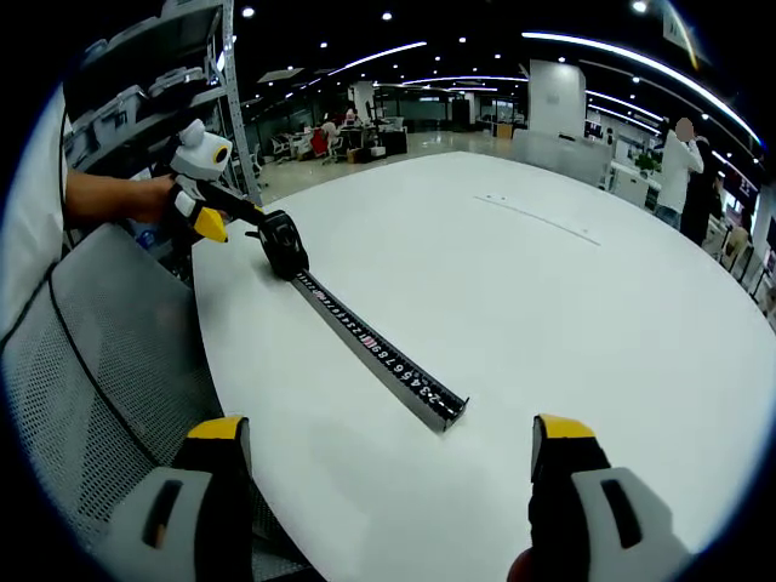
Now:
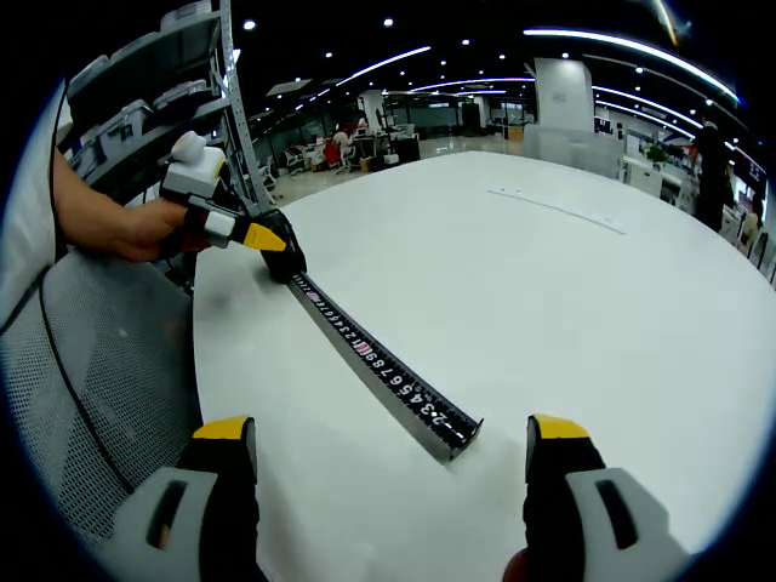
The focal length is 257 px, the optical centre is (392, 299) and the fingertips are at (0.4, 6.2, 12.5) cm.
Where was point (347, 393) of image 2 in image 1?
[356, 379]
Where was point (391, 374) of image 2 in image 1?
[393, 363]
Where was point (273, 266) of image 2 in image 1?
[278, 264]
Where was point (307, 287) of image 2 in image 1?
[312, 286]
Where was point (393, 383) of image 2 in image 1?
[396, 371]
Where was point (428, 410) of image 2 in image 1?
[425, 392]
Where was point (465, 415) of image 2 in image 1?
[454, 395]
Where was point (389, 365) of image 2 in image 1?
[392, 356]
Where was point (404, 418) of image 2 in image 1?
[405, 398]
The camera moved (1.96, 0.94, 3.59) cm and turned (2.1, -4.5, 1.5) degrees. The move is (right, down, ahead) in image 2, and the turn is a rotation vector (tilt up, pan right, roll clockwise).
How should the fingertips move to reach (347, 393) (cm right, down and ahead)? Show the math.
Match in image 1: (356, 379)
Lens distortion: small
With the camera's turn undone = (356, 379) rotated by (-2.1, 4.5, -1.5) degrees = (378, 389)
Parallax in x = 378 - 347 = 31 px
Pixels from centre = 378 - 392 = -14 px
Depth = (focal length * move right - pixels from centre * move ahead) / parallax = (257 * 1.96 - (-14) * 3.59) / 31 = (503.72 - (-50.26)) / 31 = 553.98 / 31 = 17.9 cm
Right of the camera ~ -3.3 cm
Down from the camera ~ 6.9 cm
Offset = (right, down, depth) - fingertips = (-3.3, 6.9, 17.9) - (0.4, 6.2, 12.5) = (-3.7, 0.7, 5.4) cm
Is that point where the fingertips would close? no
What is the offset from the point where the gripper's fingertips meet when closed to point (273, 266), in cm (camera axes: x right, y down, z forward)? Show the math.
Match in image 1: (278, 264)
Lens distortion: small
With the camera's turn undone = (278, 264) rotated by (-2.1, 4.5, -1.5) degrees = (301, 277)
Parallax in x = 301 - 273 = 28 px
Pixels from centre = 301 - 392 = -91 px
Depth = (focal length * move right - pixels from centre * move ahead) / parallax = (257 * 1.96 - (-91) * 3.59) / 28 = (503.72 - (-326.69)) / 28 = 830.41 / 28 = 29.7 cm
Right of the camera ~ -14.9 cm
Down from the camera ~ -4.2 cm
Offset = (right, down, depth) - fingertips = (-14.9, -4.2, 29.7) - (0.4, 6.2, 12.5) = (-15.3, -10.4, 17.2) cm
Is that point where the fingertips would close? no
